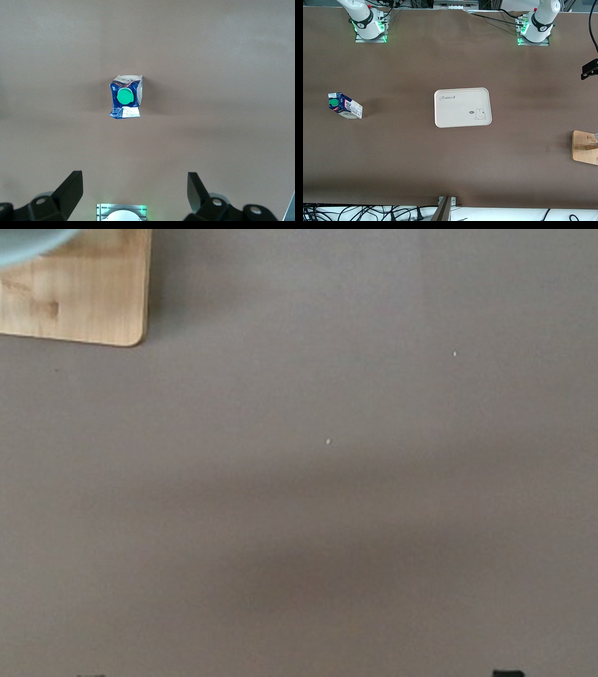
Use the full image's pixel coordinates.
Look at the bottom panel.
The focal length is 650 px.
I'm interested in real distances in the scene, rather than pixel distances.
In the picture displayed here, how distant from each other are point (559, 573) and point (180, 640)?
35.6 cm

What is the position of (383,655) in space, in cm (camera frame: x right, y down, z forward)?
(7.8, 19.0, 60.4)

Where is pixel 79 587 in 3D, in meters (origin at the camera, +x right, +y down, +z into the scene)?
(-0.199, 0.123, 0.606)

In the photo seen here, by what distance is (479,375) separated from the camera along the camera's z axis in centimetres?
55.2

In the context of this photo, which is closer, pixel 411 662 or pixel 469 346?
pixel 469 346

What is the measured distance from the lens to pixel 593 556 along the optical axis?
0.576m

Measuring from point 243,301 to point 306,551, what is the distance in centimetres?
22.6

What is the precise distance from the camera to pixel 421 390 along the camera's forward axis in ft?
1.827

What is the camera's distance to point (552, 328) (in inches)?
21.30

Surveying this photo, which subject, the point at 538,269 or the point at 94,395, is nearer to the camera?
the point at 538,269

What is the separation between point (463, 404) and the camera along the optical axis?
557mm

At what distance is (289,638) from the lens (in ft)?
1.984

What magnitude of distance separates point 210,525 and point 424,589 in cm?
20.3

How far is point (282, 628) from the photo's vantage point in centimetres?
60.3

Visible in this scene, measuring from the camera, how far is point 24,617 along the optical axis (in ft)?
2.015

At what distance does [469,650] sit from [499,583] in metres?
0.071
